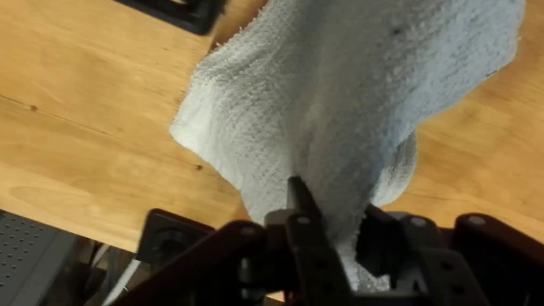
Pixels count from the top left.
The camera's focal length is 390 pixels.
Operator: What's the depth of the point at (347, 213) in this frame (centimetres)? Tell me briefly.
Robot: The depth of the point at (347, 213) is 13.9 cm.
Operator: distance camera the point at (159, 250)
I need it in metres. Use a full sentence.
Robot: The point at (159, 250) appears at a camera distance of 0.409 m.
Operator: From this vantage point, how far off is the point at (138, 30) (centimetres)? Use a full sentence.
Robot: The point at (138, 30) appears at a camera distance of 28.8 cm.
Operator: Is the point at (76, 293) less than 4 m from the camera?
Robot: Yes.
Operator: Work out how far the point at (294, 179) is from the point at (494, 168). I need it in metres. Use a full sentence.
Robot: The actual distance between the point at (294, 179) and the point at (494, 168) is close to 0.245 m.
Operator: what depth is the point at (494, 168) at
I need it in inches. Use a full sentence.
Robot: The point at (494, 168) lies at roughly 13.3 in from the camera.
